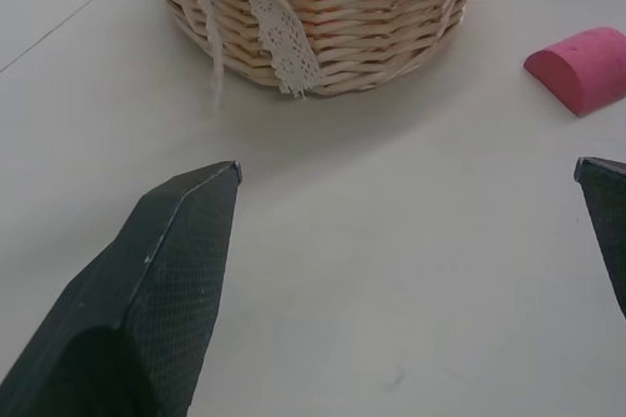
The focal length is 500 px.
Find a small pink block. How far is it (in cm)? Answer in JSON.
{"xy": [591, 69], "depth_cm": 28.2}
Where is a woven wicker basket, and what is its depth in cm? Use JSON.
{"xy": [380, 4], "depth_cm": 23.2}
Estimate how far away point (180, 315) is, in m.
0.07
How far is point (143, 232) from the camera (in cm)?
6.7
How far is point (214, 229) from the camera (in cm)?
8.6
